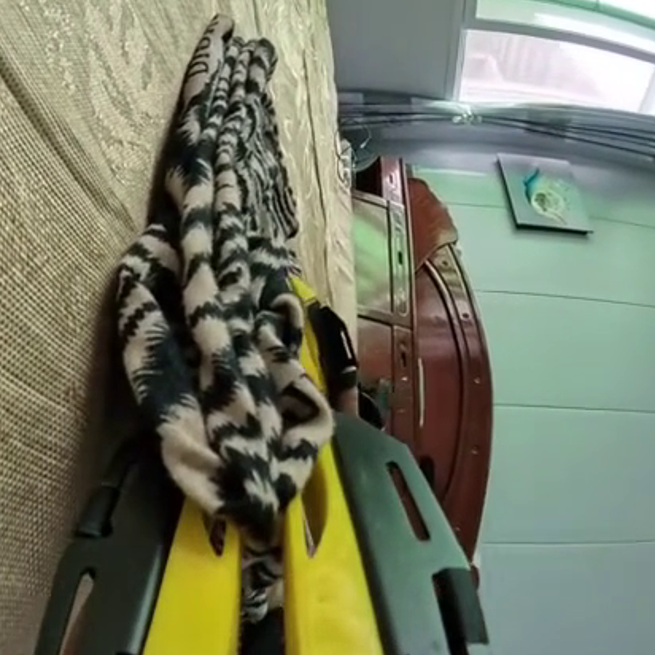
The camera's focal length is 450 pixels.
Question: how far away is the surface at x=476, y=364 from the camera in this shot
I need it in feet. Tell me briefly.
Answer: Approximately 7.0 feet.

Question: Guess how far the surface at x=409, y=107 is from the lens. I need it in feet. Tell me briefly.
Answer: About 8.9 feet.

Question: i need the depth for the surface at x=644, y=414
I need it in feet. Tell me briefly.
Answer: 6.6 feet from the camera.

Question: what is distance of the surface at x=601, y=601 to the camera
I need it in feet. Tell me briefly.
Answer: About 5.2 feet from the camera.

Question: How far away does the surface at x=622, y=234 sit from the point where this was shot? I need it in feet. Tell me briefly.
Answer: Somewhere near 8.4 feet.

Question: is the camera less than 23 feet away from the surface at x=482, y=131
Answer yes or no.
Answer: yes

